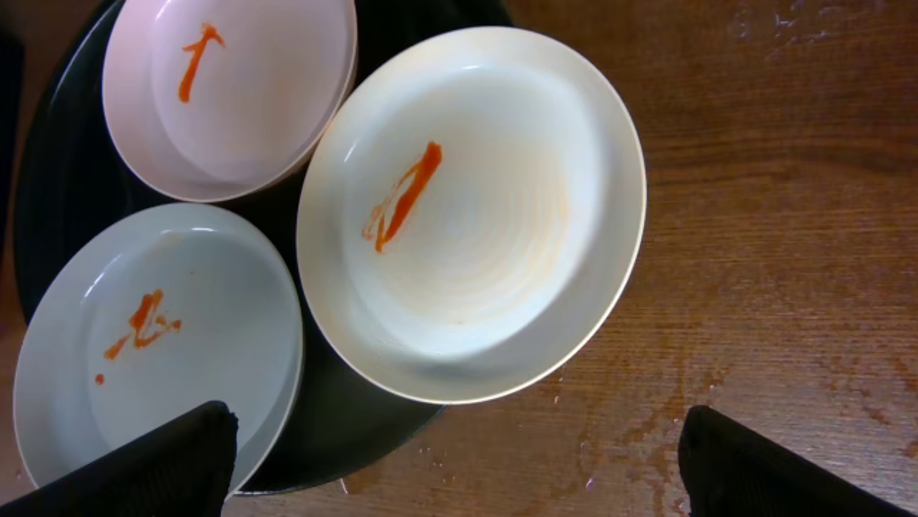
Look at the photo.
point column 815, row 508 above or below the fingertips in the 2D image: Below.
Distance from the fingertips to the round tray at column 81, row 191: 36.9 centimetres.
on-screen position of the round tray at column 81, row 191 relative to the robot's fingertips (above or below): Above.
